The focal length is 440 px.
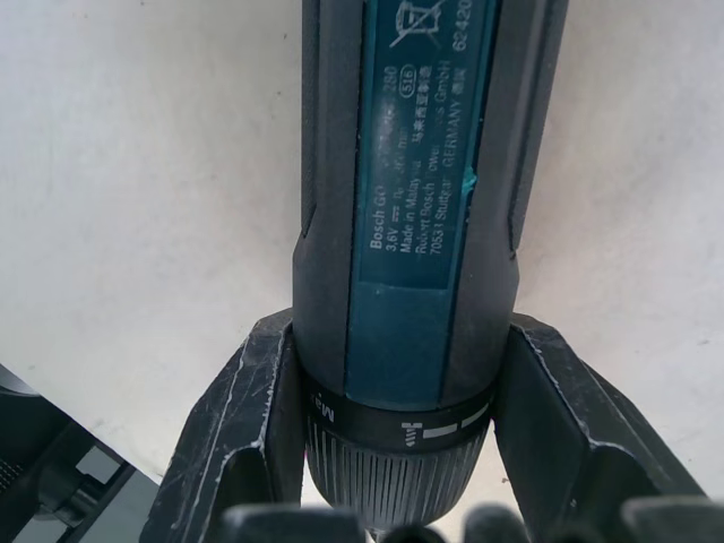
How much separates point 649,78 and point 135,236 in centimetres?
10.5

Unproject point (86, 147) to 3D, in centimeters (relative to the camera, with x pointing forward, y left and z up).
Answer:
(9.0, 5.7, 2.5)

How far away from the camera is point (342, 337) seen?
67 millimetres

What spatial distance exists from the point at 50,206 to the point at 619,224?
0.121 metres

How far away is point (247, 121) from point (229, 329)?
0.050 meters

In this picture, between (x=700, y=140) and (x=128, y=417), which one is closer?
(x=700, y=140)

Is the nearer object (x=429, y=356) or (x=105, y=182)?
(x=429, y=356)

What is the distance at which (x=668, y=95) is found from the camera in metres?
0.074

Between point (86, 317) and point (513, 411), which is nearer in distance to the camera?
point (513, 411)

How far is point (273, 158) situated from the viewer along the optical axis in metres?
0.087

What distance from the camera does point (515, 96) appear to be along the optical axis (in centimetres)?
5.6

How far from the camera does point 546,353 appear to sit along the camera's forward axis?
7.2cm

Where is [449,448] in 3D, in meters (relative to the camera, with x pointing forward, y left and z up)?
(0.075, -0.015, -0.031)

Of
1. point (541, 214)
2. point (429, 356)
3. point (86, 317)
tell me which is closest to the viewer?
point (429, 356)

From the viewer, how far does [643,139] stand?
0.078 metres

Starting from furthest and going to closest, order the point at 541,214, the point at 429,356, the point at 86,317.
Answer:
the point at 86,317 > the point at 541,214 > the point at 429,356

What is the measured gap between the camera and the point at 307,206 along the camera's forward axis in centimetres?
6.4

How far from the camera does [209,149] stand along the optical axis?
0.287 ft

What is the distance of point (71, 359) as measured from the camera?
0.117 m

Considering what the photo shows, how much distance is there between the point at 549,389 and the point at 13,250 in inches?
4.70

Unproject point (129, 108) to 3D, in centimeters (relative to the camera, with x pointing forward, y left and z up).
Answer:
(8.5, 4.6, 3.1)

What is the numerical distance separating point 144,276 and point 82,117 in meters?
0.036

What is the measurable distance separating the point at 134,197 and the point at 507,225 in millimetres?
77
